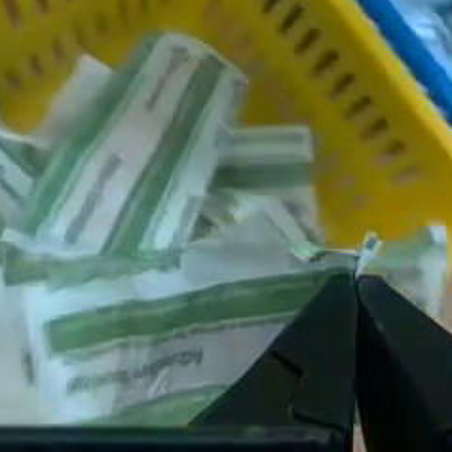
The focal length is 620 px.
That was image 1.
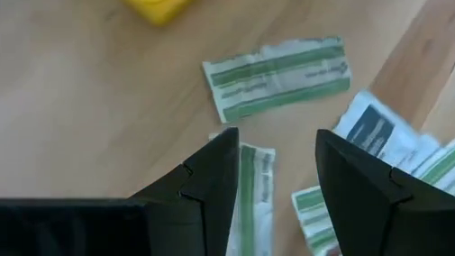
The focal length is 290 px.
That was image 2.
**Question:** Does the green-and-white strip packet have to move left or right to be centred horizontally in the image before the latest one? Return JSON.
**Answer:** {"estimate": "right"}

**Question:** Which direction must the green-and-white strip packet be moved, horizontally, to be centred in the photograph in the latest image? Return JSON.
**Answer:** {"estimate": "left"}

